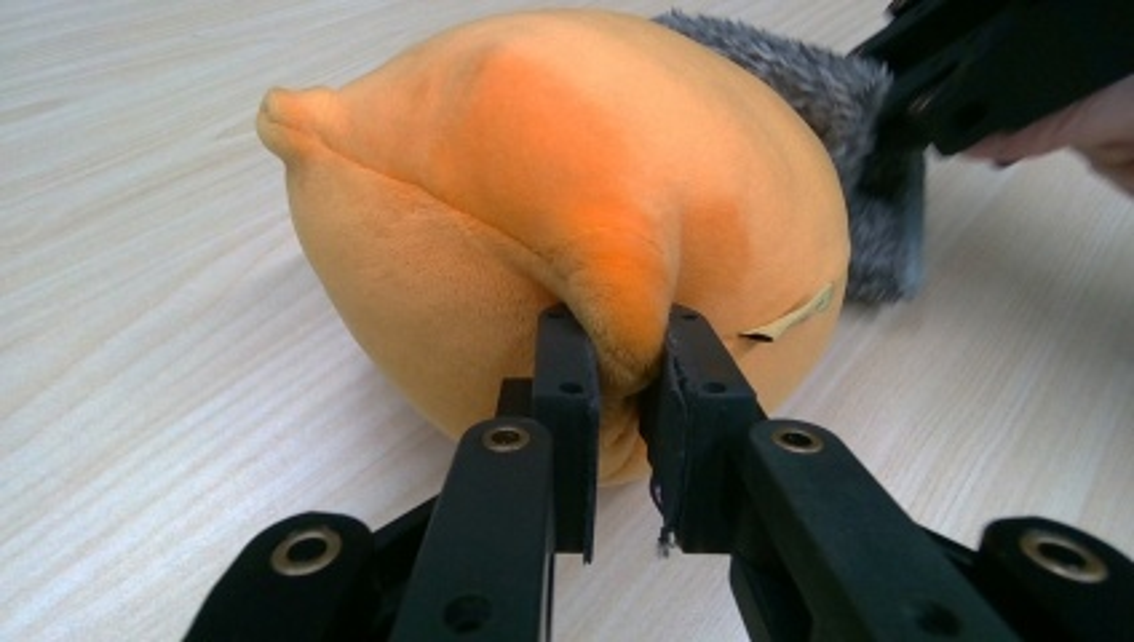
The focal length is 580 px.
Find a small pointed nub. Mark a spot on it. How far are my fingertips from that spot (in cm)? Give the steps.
Where the fingertips would meet: pixel (616, 359), depth ~ 11.4 cm
Small pointed nub: pixel (287, 113), depth ~ 11.3 cm
Forward = object depth - fingertip depth = 11.3 - 11.4 = -0.1 cm
Right of the fingertips ~ -6.4 cm
Down from the fingertips ~ -4.8 cm
Distance = sqrt(forward**2 + right**2 + down**2) = sqrt((-0.1)**2 + (-6.4)**2 + (-4.8)**2) = 8.0 cm
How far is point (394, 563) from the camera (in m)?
0.065
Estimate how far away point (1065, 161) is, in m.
0.307
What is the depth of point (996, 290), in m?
0.245
